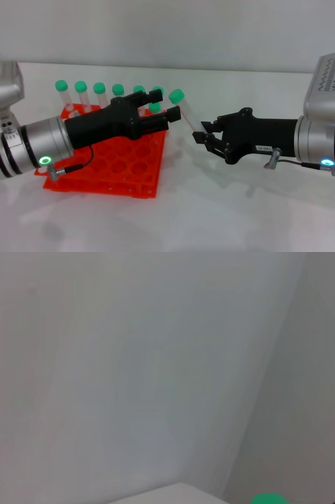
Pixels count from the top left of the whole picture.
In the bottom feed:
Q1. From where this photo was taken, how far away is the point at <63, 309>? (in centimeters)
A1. That's 41.3 centimeters.

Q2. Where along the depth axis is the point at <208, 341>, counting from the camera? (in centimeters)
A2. I'd say 71.6 centimeters.

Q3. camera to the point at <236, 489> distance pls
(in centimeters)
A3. It's roughly 109.5 centimeters from the lens.

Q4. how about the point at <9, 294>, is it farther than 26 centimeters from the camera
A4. yes

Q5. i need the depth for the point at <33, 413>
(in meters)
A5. It's roughly 0.431 meters from the lens.

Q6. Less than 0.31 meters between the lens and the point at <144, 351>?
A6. no

